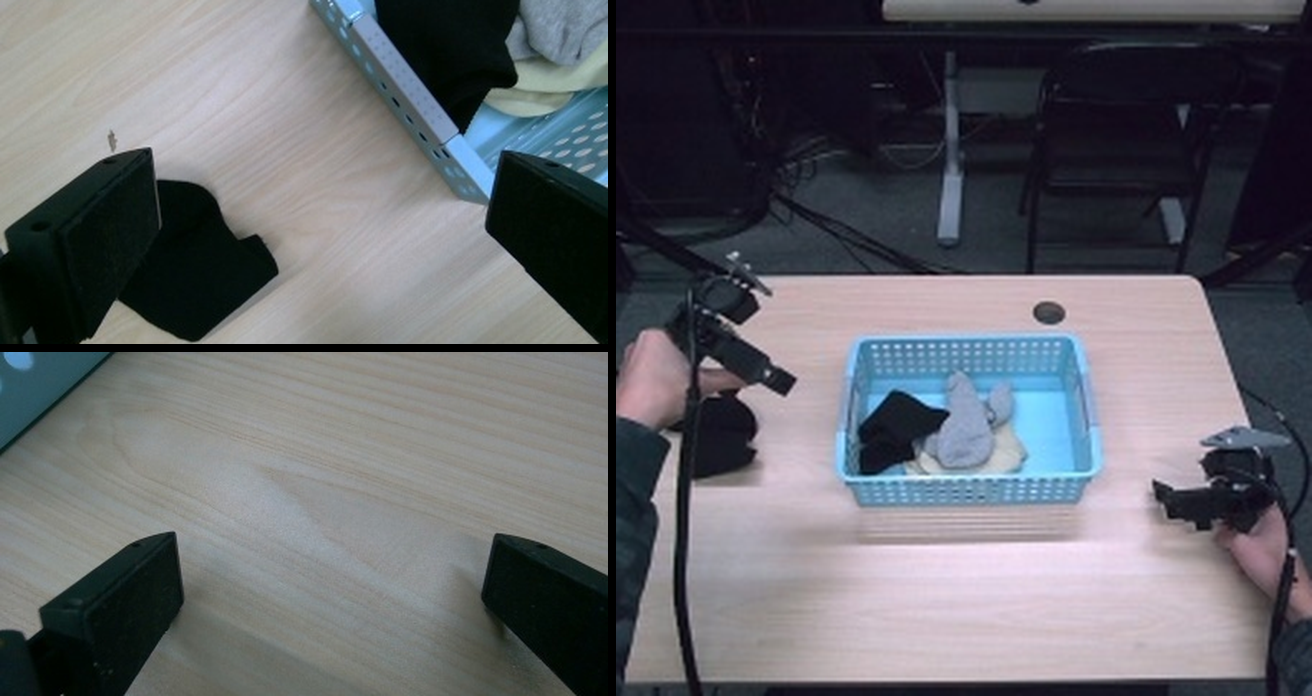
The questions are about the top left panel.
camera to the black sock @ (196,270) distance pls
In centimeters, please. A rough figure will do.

25 cm

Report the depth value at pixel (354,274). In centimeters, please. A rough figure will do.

26 cm

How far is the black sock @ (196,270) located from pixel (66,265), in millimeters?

199 mm

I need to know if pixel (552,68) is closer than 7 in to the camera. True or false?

false

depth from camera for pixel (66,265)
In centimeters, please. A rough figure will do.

6 cm

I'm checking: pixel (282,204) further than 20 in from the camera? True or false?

false

